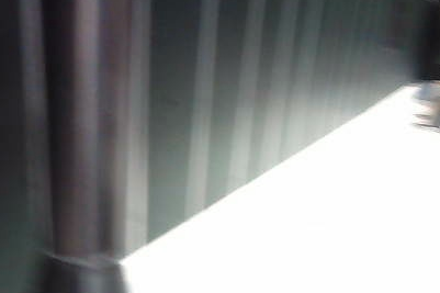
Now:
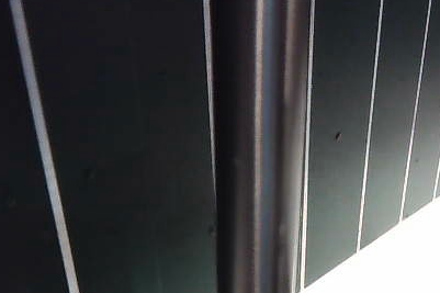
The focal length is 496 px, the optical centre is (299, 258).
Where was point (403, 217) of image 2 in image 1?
[241, 184]
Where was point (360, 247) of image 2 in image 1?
[201, 209]
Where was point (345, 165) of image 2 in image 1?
[184, 131]
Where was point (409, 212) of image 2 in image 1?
[246, 183]
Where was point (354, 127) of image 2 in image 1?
[192, 96]
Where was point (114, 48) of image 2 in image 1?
out of view
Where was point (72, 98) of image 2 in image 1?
out of view
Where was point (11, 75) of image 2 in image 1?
out of view
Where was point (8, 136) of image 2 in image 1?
out of view
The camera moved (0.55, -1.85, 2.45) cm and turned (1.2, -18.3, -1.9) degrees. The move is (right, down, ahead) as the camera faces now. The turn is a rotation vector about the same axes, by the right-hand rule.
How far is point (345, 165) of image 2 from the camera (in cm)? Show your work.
Match in image 1: (184, 131)
Lens distortion: small
Corrected for the turn = (184, 131) rotated by (-1.2, 18.3, 1.9) degrees = (349, 144)
Parallax in y = 144 − 165 = -21 px
Pixels from centre = 144 − 258 = -114 px
Depth = (focal length × move down − pixels from centre × move ahead) / parallax = (496 × (-1.85) − (-114) × 2.45) / (-21) = (-917.6 − (-279.3)) / (-21) = -638.3 / (-21) = 30.4 cm
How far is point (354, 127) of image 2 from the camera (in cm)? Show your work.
Match in image 1: (192, 96)
Lens distortion: small
Corrected for the turn = (192, 96) rotated by (-1.2, 18.3, 1.9) degrees = (358, 109)
Parallax in y = 109 − 127 = -18 px
Pixels from centre = 109 − 258 = -149 px
Depth = (focal length × move down − pixels from centre × move ahead) / parallax = (496 × (-1.85) − (-149) × 2.45) / (-18) = (-917.6 − (-365.05)) / (-18) = -552.55 / (-18) = 30.7 cm
